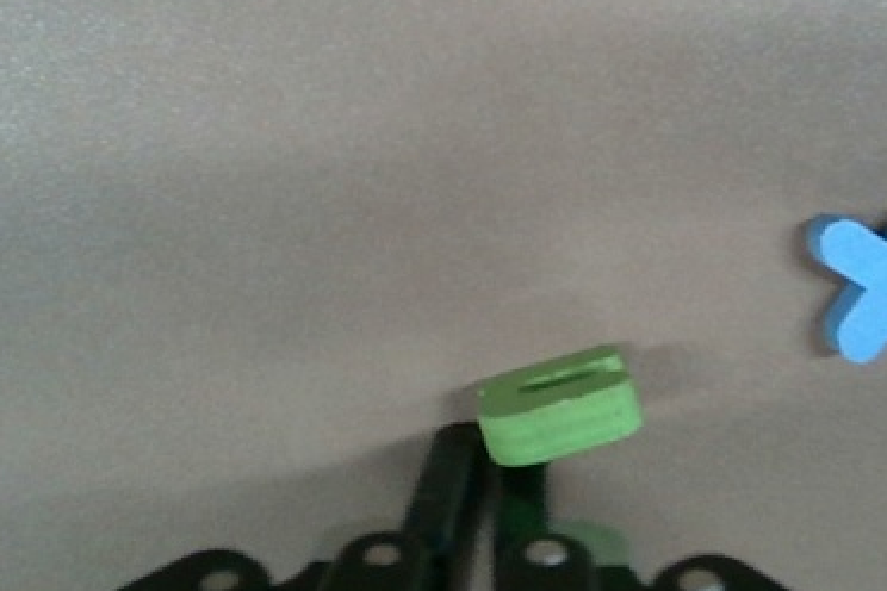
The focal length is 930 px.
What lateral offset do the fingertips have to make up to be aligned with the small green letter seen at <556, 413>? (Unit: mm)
13 mm to the right, approximately.

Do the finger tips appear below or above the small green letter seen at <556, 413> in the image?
In the image, the finger tips are below the small green letter seen at <556, 413>.

